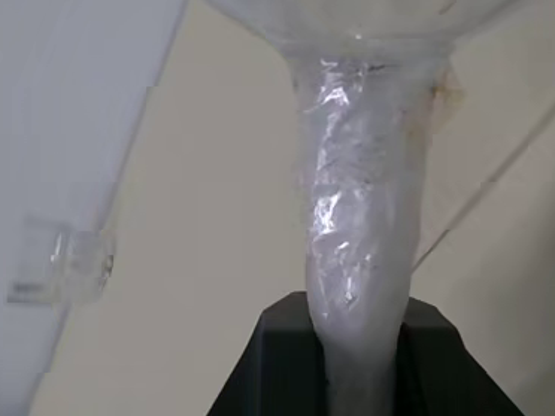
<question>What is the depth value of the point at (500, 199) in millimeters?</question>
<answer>147 millimeters</answer>
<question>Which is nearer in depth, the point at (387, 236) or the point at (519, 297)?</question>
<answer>the point at (387, 236)</answer>
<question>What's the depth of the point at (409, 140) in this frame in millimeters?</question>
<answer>69 millimeters</answer>
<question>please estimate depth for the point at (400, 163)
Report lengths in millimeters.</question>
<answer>68 millimeters</answer>
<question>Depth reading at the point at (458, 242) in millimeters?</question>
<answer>156 millimeters</answer>
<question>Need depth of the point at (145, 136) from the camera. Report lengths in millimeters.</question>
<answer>518 millimeters</answer>
